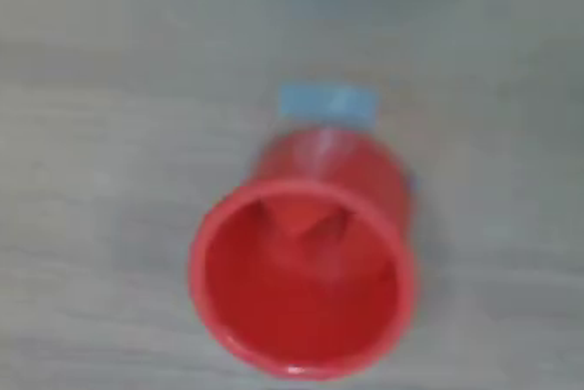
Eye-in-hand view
- Teleop here, how wide is the red cup so I can set the jaws?
- 9.1 cm
- Report the depth value at the red cup.
- 51.2 cm
